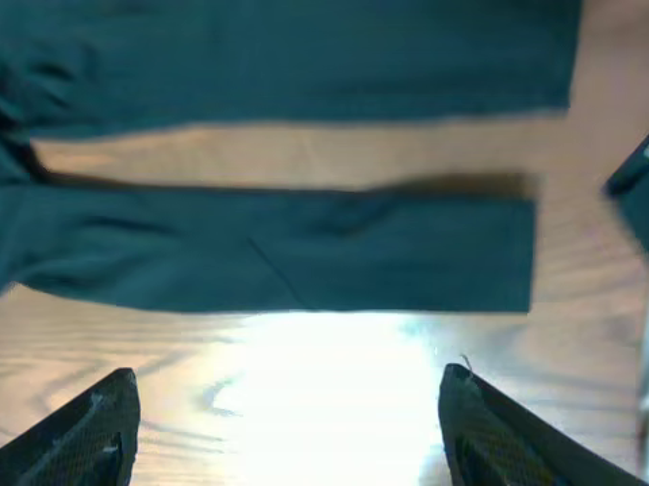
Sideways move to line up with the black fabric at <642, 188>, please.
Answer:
About 21.1 cm to the right, I think.
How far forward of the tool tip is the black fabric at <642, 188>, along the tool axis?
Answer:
Something like 17.8 cm.
